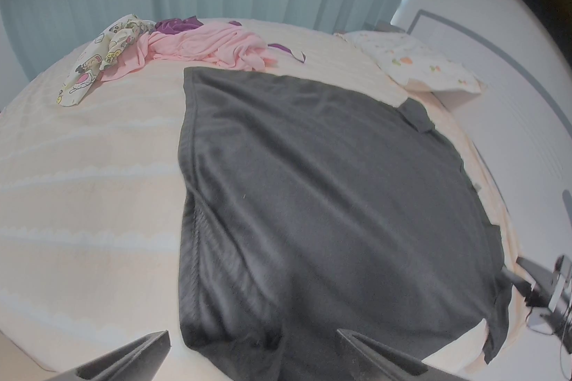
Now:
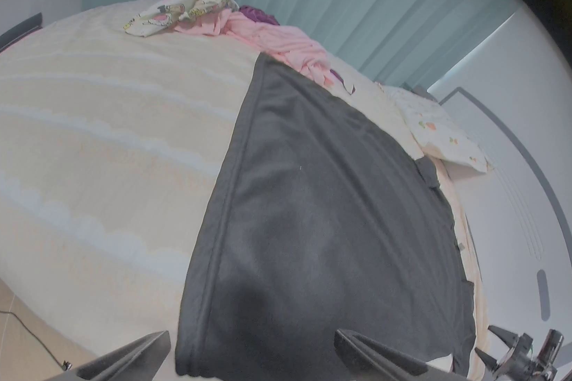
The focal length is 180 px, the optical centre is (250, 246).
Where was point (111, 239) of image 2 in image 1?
[103, 333]
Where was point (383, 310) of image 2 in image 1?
[375, 320]
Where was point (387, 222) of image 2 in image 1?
[370, 210]
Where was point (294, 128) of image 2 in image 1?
[232, 148]
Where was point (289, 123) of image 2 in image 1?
[226, 144]
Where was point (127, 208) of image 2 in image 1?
[104, 306]
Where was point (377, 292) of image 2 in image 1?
[364, 304]
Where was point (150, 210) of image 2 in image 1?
[120, 303]
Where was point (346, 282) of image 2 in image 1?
[318, 311]
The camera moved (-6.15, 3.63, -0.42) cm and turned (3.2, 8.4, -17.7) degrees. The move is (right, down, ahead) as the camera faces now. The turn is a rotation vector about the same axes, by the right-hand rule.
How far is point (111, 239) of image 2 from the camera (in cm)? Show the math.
Same point in image 1: (103, 333)
Lens distortion: too large to triangulate
Depth by eye: about 8.8 cm
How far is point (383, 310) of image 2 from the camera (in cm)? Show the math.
Same point in image 1: (375, 320)
Lens distortion: too large to triangulate
Depth by eye: about 13.7 cm
